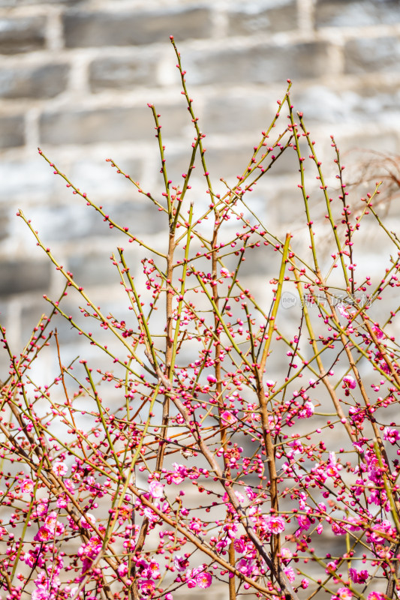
[request] How far away does the grey brick at pixel (x=133, y=28) sit from the point where this was shot, in meters? Answer in a sentence.
[reply] In this image, the depth of the grey brick at pixel (x=133, y=28) is roughly 2.15 meters.
[request] Let me check the distance from the grey brick at pixel (x=133, y=28) to the point at (x=4, y=158). Measure in meters. Answer in a sentence.
[reply] The distance separating the grey brick at pixel (x=133, y=28) and the point at (x=4, y=158) is roughly 0.48 meters.
[request] Camera-to-point at (x=154, y=207) range, in meters? Answer in a sentence.
[reply] The point at (x=154, y=207) is at a depth of 2.10 meters.
[request] What's the camera's distance to the point at (x=99, y=133), in meters? Answer in a sentence.
[reply] The point at (x=99, y=133) lies at roughly 2.13 meters from the camera.
[request] Let me check the distance from the point at (x=154, y=207) to the point at (x=99, y=133). Measure in meters. Answer in a sentence.
[reply] The point at (x=154, y=207) and the point at (x=99, y=133) are 0.24 meters apart.
[request] Looking at this photo, what's the depth of the point at (x=380, y=80), in meters? Answer in a sentence.
[reply] The depth of the point at (x=380, y=80) is 2.11 meters.
